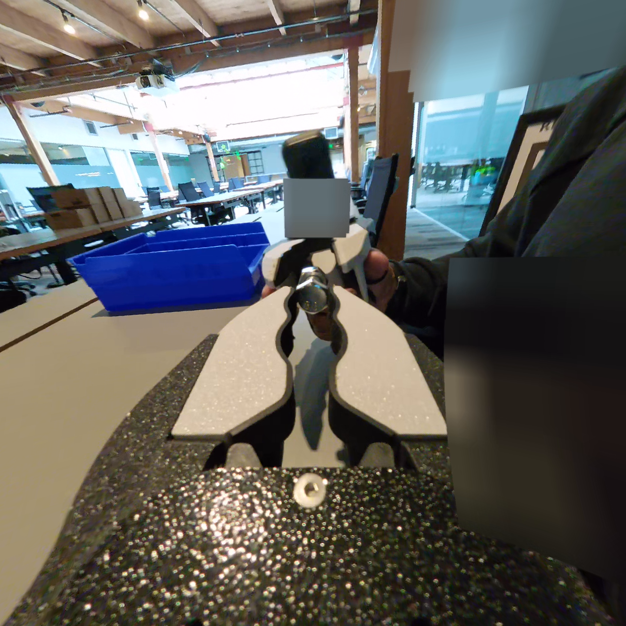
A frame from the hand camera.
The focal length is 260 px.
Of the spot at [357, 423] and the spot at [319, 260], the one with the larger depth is the spot at [319, 260].
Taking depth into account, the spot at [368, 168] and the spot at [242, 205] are 2.371 metres apart.
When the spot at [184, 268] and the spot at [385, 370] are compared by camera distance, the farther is the spot at [184, 268].
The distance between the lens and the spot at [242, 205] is 4.954 metres.
